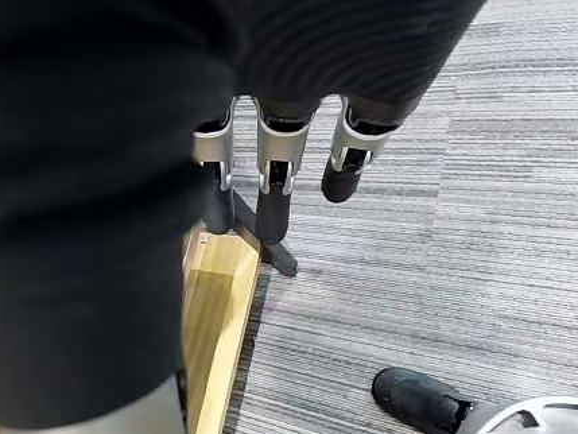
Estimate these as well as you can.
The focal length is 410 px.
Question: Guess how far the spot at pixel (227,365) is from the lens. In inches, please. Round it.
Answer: around 20 in

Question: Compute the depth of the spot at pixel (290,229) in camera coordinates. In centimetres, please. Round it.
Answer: around 65 cm

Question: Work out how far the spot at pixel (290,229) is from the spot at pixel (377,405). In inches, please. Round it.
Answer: around 11 in

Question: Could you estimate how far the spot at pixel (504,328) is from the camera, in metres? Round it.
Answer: around 0.53 m

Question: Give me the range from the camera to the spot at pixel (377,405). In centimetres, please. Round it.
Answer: around 52 cm

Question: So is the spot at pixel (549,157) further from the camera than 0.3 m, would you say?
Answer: yes

